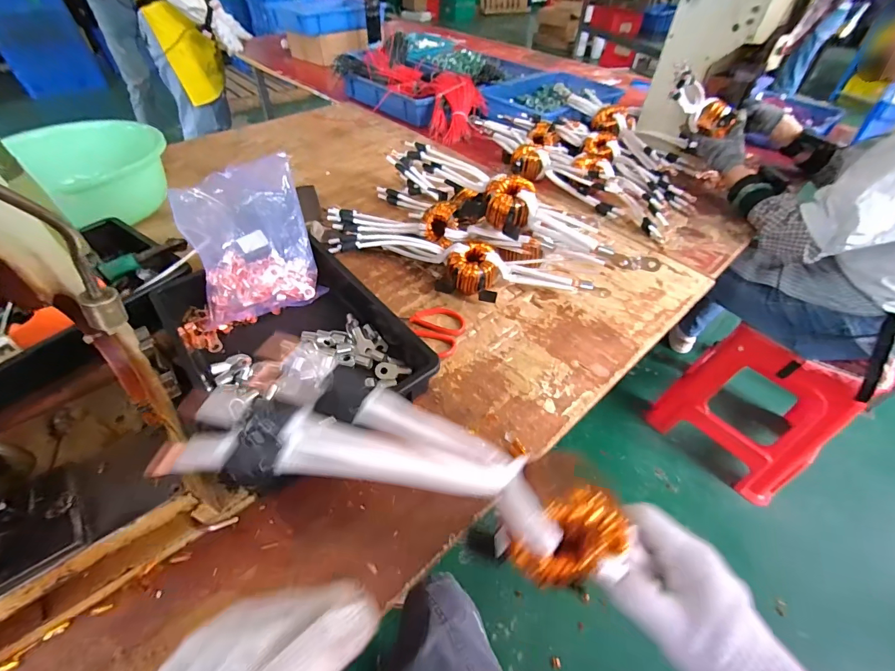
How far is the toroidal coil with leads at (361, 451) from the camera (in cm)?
26.4
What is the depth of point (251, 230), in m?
0.549
